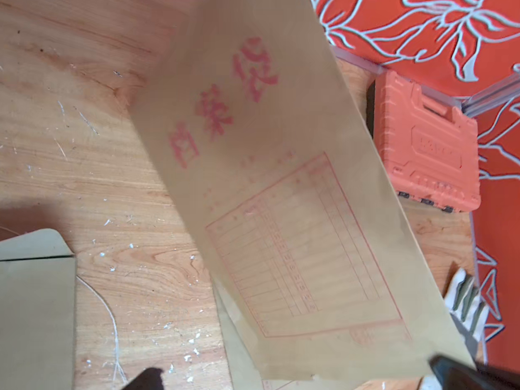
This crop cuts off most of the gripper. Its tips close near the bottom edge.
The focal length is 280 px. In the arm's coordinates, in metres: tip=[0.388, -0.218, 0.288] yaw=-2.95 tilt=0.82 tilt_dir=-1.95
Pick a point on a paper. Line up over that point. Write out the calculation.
Paper: at (250, 124)
Going straight down, the gripper lands at: (184, 311)
Gap right in the picture ~ 0.014 m
Gap up in the picture ~ 0.142 m
Picture right, in the arm's axes = (cos(yaw), sin(yaw)) = (cos(-2.95), sin(-2.95)) = (-0.982, -0.190)
Picture up, in the arm's axes = (-sin(yaw), cos(yaw)) = (0.190, -0.982)
Move = gap right * picture right + gap up * picture up = 0.014 * (-0.982, -0.190) + 0.142 * (0.190, -0.982) = (0.013, -0.142) m
Target = tip + move = (0.388, -0.218) + (0.013, -0.142) = (0.401, -0.360) m
Distance to move = sqrt(0.013**2 + (-0.142)**2) = 0.143 m
Lined up already (within 0.02 m)? 0.143 >= 0.02, so no
